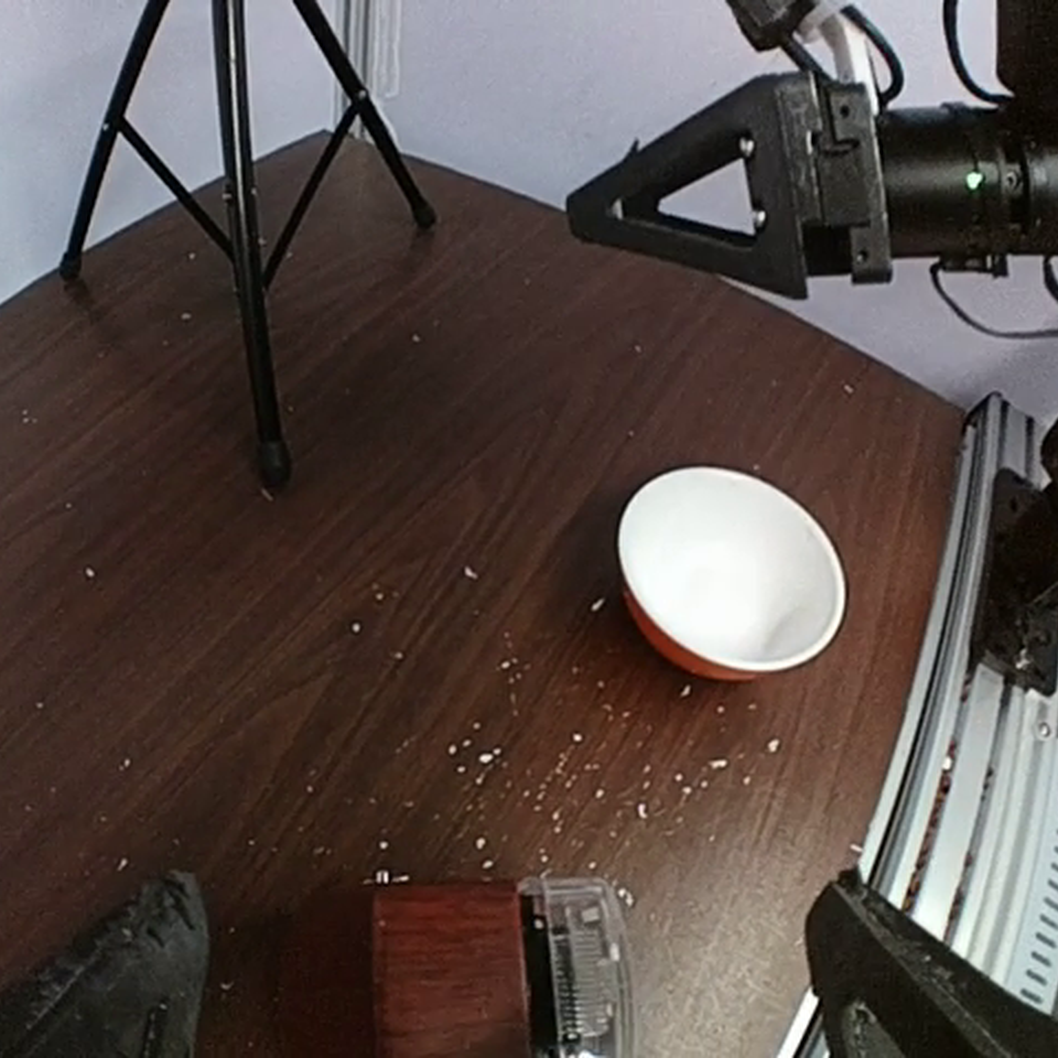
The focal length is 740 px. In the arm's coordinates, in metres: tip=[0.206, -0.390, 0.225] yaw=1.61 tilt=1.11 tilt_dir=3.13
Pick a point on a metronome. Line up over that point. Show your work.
Metronome: at (477, 992)
Where the gripper would land: (495, 945)
Offset right in the picture ≈ -0.003 m
Offset up in the picture ≈ -0.008 m
Picture right, in the arm's axes = (cos(yaw), sin(yaw)) = (cos(1.61), sin(1.61)) = (-0.039, 0.999)
Picture up, in the arm's axes = (-sin(yaw), cos(yaw)) = (-0.999, -0.039)
Move = offset right × picture right + offset up × picture up = -0.003 × (-0.039, 0.999) + (-0.008) × (-0.999, -0.039) = (0.008, -0.003) m
New position = tip + move = (0.206, -0.390) + (0.008, -0.003) = (0.214, -0.393) m
Distance to move = √(0.008² + (-0.003)²) = 0.009 m
Lined up already (within 0.02 m)? 0.009 < 0.02, so yes
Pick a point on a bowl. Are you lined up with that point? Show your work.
Bowl: at (732, 569)
Where the gripper would land: (495, 945)
Offset right in the picture ≈ 0.141 m
Offset up in the picture ≈ 0.217 m
Picture right, in the arm's axes = (cos(yaw), sin(yaw)) = (cos(1.61), sin(1.61)) = (-0.039, 0.999)
Picture up, in the arm's axes = (-sin(yaw), cos(yaw)) = (-0.999, -0.039)
Move = offset right × picture right + offset up × picture up = 0.141 × (-0.039, 0.999) + 0.217 × (-0.999, -0.039) = (-0.222, 0.132) m
New position = tip + move = (0.206, -0.390) + (-0.222, 0.132) = (-0.016, -0.258) m
Distance to move = √((-0.222)² + 0.132²) = 0.258 m
Lined up (within 0.02 m)? 0.258 ≥ 0.02, so no
